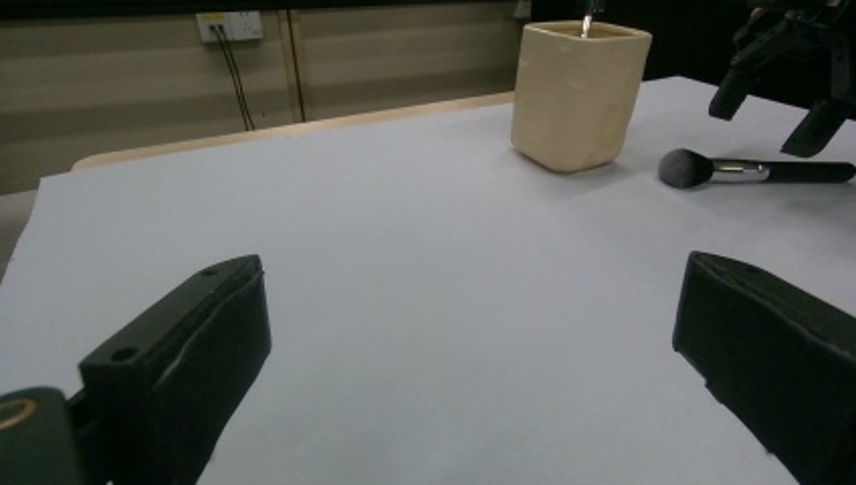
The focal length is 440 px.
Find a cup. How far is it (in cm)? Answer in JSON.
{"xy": [578, 95], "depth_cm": 33.1}
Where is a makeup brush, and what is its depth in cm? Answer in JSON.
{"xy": [754, 170], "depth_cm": 35.8}
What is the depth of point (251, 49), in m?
1.329
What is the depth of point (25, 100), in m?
1.116
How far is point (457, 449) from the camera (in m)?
0.172
